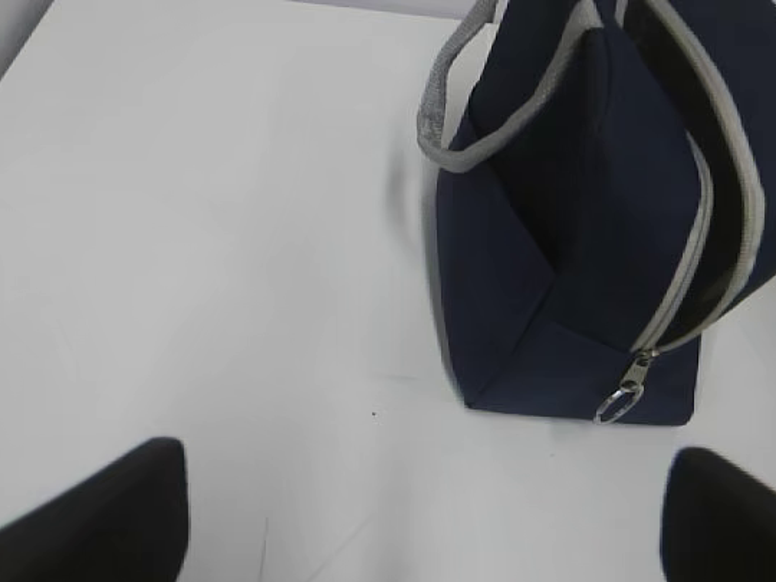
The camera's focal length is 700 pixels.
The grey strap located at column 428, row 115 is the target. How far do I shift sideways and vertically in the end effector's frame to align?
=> right 0.2 centimetres, up 3.7 centimetres
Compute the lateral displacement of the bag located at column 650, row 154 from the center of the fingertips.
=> right 8.7 centimetres
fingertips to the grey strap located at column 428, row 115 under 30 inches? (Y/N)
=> Y
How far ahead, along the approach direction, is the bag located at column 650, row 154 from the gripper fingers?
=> 18.1 centimetres
